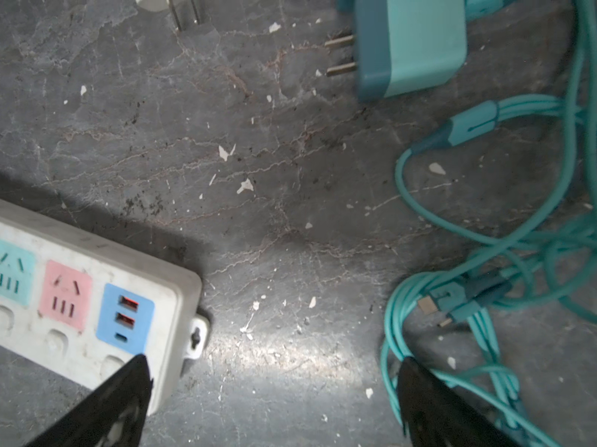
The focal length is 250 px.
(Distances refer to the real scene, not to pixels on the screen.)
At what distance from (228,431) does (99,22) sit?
27.5cm

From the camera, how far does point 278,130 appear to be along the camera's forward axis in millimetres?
153

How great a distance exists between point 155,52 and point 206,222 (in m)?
0.109

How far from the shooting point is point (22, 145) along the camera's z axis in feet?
0.549

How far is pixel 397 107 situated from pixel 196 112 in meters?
0.122

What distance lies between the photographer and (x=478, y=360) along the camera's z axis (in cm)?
15.3

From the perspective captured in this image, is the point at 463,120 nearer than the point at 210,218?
Yes

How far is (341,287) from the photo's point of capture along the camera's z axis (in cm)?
15.6

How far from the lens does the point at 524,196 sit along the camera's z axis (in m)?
0.146

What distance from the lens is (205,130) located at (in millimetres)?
156

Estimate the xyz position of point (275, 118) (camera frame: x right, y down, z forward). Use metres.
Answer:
(-0.015, -0.060, 0.153)

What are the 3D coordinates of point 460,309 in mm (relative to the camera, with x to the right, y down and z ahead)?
(78, 39, 131)

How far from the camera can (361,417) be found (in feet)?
0.526

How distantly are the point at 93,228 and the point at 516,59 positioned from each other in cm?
27.5

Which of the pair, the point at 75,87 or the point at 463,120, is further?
the point at 75,87

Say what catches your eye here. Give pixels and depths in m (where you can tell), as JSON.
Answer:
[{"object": "teal plug", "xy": [413, 50], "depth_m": 0.120}, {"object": "tangled teal cable", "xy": [513, 239]}]

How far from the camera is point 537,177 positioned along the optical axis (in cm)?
14.5

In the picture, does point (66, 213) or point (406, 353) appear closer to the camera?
point (406, 353)
